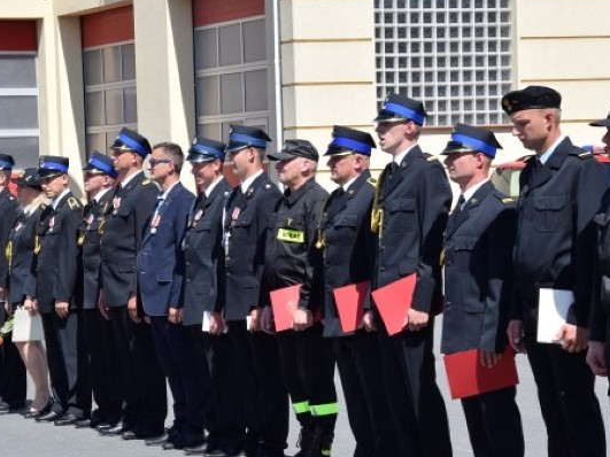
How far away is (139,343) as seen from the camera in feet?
41.7

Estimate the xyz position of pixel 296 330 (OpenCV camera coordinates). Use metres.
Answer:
(-0.05, 0.57, 10.55)

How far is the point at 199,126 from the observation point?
2500cm

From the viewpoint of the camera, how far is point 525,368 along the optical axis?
15.6m

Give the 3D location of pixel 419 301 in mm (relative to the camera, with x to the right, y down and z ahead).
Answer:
(573, 364, 9401)

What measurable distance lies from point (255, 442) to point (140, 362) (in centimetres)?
163

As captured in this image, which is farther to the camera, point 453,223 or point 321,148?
point 321,148

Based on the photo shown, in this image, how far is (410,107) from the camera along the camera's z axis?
384 inches

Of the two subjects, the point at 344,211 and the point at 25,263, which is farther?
the point at 25,263

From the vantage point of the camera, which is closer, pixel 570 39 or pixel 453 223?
pixel 453 223

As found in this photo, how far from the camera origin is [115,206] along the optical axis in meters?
12.8

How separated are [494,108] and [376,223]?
41.1ft

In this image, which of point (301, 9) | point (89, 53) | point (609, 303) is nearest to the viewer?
point (609, 303)

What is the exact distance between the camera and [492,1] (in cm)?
2199

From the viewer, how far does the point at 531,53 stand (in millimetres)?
21974

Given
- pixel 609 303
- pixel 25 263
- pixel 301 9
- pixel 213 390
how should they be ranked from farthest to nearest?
pixel 301 9 > pixel 25 263 > pixel 213 390 > pixel 609 303

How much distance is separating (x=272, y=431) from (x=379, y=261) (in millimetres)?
1871

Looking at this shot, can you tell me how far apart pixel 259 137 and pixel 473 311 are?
281cm

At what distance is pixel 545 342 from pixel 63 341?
576 centimetres

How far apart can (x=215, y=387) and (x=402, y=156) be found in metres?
2.64

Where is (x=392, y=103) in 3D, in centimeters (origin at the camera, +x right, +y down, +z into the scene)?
(45, -64, 972)

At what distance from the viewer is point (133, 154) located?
12.8 metres

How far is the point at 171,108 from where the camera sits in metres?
24.9
